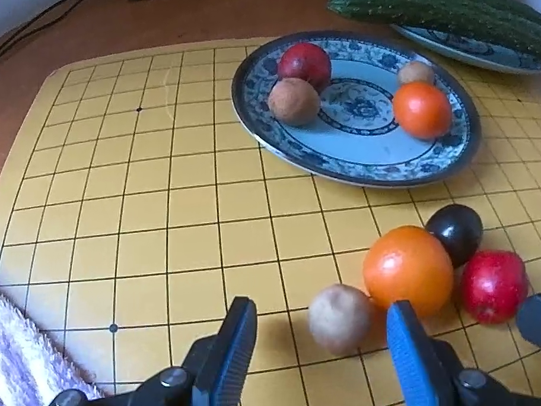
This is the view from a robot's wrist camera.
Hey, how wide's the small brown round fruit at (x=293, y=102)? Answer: 26 millimetres
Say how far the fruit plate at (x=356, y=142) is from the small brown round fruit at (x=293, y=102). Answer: It's about 40 millimetres.
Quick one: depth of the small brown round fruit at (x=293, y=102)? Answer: Estimated at 176 millimetres.
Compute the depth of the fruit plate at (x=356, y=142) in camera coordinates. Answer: The depth is 191 millimetres.
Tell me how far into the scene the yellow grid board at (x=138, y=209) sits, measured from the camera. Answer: It's roughly 155 millimetres from the lens.
